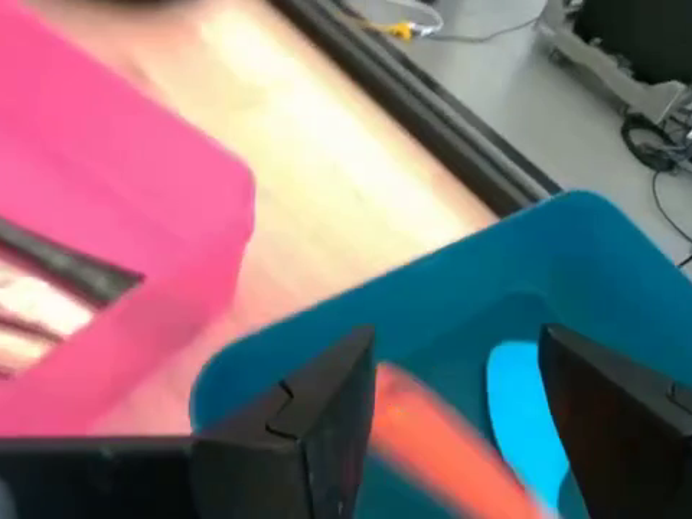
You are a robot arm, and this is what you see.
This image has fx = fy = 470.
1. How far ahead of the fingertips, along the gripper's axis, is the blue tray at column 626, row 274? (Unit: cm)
11.2 cm.
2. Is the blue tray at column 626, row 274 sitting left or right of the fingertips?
Right.
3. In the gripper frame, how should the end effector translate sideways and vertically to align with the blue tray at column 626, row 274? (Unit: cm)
Right 9.2 cm, down 2.8 cm.
